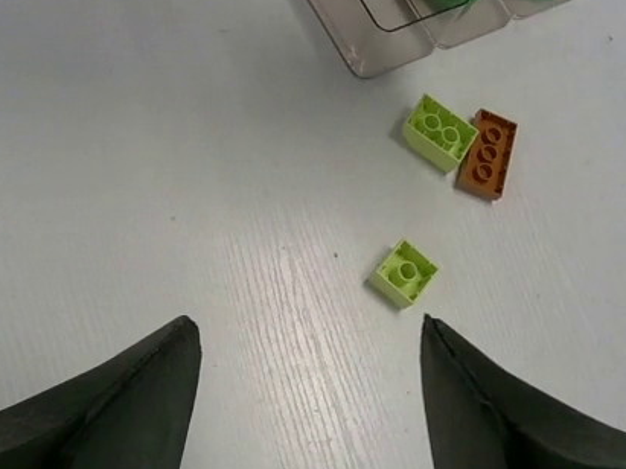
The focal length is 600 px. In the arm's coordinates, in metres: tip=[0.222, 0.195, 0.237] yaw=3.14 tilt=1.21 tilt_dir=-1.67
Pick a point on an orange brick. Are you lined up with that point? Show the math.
Orange brick: pixel (488, 162)
Spot straight below the gripper: (223, 405)
Error right in the picture ≈ 0.178 m
Error up in the picture ≈ 0.176 m
Picture right, in the arm's axes = (cos(yaw), sin(yaw)) = (cos(3.14), sin(3.14)) = (-1.000, 0.002)
Picture up, in the arm's axes = (-sin(yaw), cos(yaw)) = (-0.002, -1.000)
Move = error right × picture right + error up × picture up = 0.178 × (-1.000, 0.002) + 0.176 × (-0.002, -1.000) = (-0.178, -0.176) m
New position = tip + move = (0.222, 0.195) + (-0.178, -0.176) = (0.044, 0.019) m
Length of the move = √((-0.178)² + (-0.176)²) = 0.250 m
Lined up (within 0.02 m)? 0.250 ≥ 0.02, so no
